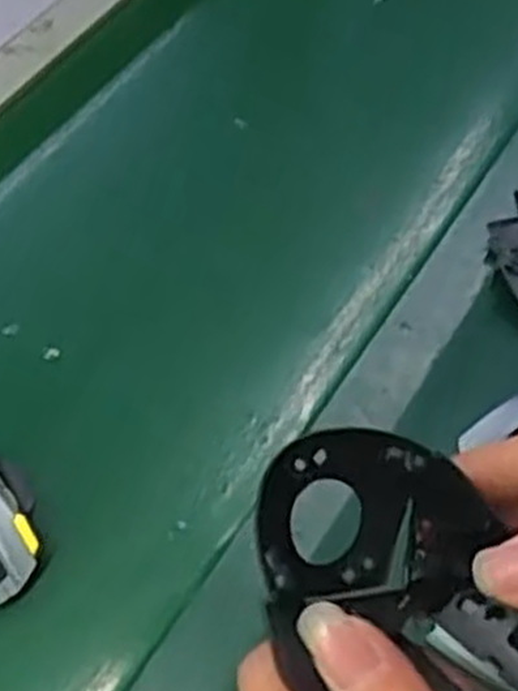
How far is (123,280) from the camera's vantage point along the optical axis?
2.497 feet

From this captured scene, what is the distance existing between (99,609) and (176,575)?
51 millimetres

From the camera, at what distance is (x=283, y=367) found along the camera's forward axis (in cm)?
71.3

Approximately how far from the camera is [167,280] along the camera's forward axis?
0.765 meters

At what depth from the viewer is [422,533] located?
0.999ft

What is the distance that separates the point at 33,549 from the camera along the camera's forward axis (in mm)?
634

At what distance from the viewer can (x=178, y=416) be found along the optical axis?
2.320ft

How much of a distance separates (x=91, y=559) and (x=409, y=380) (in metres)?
0.250

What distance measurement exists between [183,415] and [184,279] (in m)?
0.117

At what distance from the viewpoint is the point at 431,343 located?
71.4 centimetres

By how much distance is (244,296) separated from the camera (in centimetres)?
75.8

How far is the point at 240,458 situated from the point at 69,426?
0.126 m

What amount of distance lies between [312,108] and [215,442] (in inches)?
13.35

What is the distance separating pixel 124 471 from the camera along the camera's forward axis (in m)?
0.682

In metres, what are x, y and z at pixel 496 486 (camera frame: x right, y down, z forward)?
(0.077, 0.045, 0.313)

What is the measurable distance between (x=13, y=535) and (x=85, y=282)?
21.1 cm

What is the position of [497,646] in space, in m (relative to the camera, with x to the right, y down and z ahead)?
(0.072, 0.089, 0.296)

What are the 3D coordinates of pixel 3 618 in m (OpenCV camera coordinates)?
(-0.158, 0.168, 0.631)
